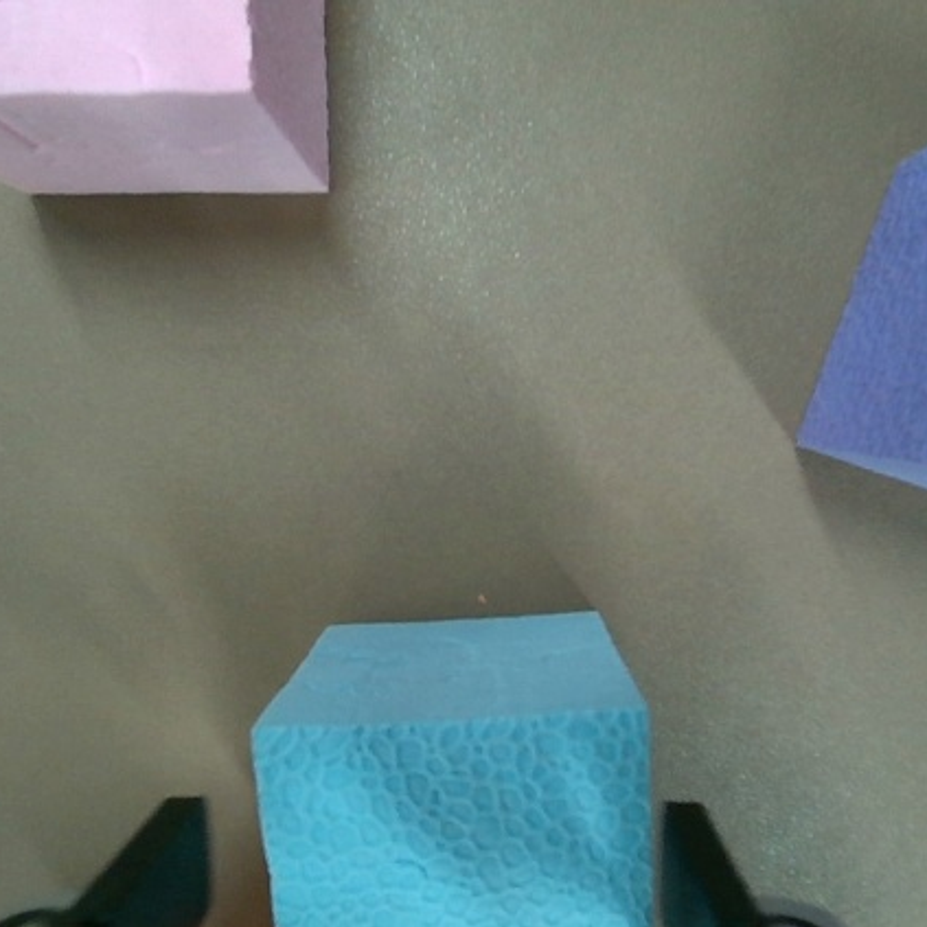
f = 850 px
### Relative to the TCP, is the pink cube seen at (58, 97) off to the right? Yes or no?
No.

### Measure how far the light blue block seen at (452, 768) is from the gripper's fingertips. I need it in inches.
1.8

